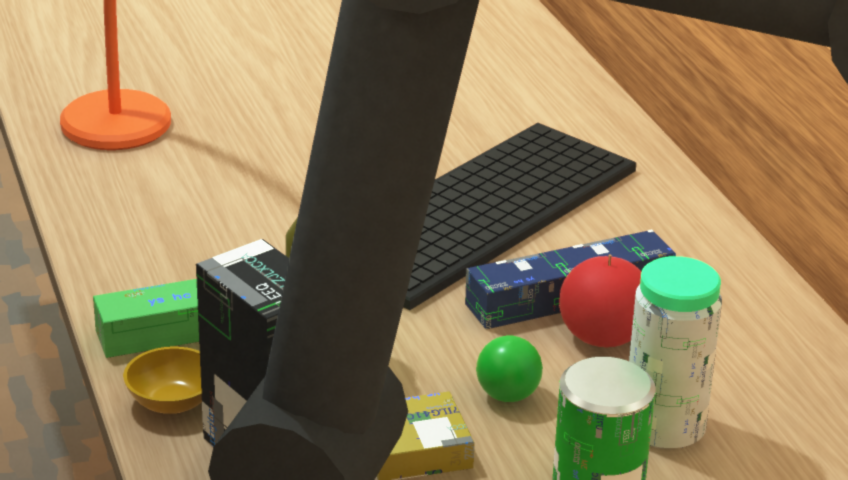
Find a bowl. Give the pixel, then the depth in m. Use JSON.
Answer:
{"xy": [165, 379], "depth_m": 1.639}

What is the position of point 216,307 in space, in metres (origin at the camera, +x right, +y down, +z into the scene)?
(-0.161, 0.053, 1.485)

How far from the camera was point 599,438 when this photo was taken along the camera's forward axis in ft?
4.779

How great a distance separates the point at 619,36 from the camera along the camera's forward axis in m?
2.386

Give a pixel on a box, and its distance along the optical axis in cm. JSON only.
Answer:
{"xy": [430, 440], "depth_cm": 153.9}

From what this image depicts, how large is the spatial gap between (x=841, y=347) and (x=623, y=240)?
224 mm

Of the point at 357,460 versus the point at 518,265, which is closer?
the point at 357,460

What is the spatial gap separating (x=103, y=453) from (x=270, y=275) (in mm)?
1136

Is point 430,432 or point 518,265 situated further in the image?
point 518,265

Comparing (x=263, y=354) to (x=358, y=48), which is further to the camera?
(x=263, y=354)

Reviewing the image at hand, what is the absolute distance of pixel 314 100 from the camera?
2.107 metres

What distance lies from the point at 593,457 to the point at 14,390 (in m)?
1.380

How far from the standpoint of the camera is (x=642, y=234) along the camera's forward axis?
180.0 centimetres

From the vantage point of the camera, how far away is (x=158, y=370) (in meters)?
1.639

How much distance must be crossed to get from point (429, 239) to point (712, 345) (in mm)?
378

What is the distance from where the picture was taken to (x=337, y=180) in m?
1.206

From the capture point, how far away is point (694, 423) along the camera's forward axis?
1.568 meters

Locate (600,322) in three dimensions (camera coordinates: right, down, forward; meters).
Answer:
(0.154, 0.072, 1.665)

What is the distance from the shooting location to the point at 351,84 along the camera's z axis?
1169 millimetres
